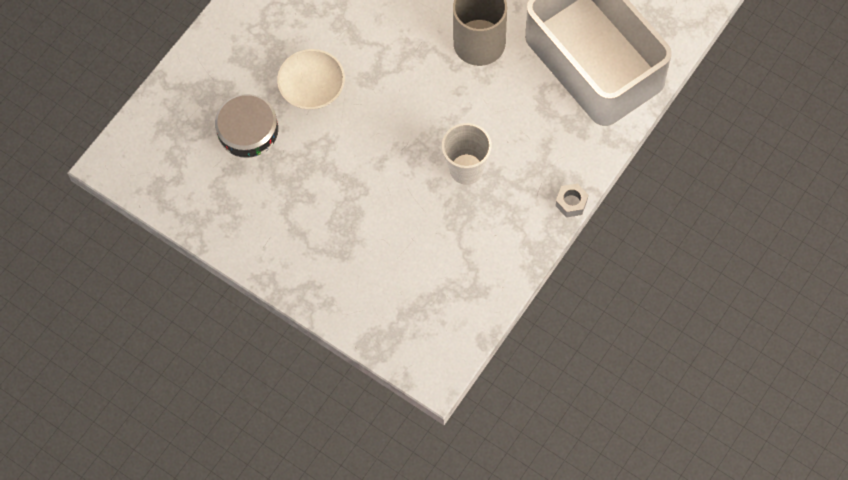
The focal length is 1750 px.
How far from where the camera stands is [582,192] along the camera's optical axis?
235.9 centimetres

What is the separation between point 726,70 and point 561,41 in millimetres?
1060

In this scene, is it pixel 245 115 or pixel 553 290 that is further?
pixel 553 290

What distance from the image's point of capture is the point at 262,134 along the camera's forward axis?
7.831ft

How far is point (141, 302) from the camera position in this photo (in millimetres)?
3286

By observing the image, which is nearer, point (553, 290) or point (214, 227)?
point (214, 227)

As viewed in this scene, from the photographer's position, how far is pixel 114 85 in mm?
3464

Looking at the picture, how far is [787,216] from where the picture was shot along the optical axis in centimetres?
332.5

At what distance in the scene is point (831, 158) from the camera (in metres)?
3.369

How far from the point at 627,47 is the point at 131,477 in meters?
1.280

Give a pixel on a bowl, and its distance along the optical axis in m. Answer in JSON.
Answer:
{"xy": [311, 79], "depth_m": 2.453}

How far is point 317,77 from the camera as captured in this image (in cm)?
245.4

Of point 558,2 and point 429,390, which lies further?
point 558,2

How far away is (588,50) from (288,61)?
422 mm

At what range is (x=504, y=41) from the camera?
2444 mm

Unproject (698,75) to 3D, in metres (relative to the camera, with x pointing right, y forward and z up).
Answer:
(0.541, 3.444, 0.324)

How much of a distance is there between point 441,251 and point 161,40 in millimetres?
1339

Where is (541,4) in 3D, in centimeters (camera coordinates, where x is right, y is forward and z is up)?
(16.3, 242.5, 32.7)

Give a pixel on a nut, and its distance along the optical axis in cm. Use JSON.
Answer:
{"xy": [571, 192], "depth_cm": 237.1}
